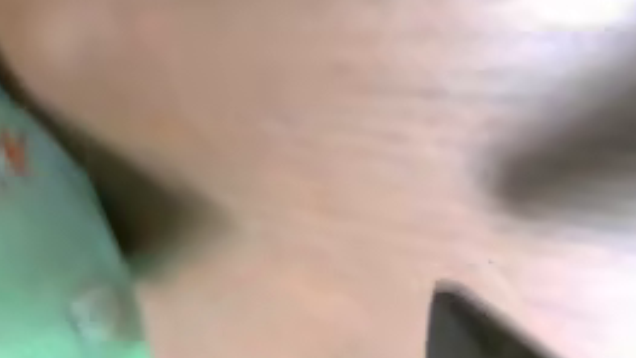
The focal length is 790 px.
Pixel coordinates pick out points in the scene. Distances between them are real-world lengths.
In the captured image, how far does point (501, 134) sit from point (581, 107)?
1.1 centimetres

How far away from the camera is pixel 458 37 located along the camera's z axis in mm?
85

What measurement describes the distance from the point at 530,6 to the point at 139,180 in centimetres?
9.2

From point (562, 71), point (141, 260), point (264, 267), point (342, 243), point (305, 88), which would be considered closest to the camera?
point (562, 71)

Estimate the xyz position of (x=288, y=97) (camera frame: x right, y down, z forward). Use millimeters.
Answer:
(-4, -11, 107)

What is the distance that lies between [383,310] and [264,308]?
0.033m

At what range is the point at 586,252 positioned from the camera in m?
0.103

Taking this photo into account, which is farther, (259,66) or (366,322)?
(366,322)

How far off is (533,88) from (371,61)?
0.018 metres

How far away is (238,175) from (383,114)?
37mm

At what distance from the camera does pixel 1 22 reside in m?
0.131

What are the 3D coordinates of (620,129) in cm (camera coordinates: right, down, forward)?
(3.0, -0.5, 8.5)

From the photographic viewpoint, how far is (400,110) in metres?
0.098

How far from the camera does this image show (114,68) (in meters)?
0.124

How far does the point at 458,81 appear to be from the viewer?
90 mm

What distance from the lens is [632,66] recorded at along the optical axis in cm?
7.8

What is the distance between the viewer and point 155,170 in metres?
0.143

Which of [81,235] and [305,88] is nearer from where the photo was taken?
[305,88]

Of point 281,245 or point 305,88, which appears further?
point 281,245

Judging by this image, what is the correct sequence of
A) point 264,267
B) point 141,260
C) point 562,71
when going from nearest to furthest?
point 562,71 → point 264,267 → point 141,260

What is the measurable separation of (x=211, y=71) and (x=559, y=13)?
50mm

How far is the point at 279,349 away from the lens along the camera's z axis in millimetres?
177

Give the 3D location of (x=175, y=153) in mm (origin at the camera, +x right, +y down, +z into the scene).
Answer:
(-25, -4, 134)
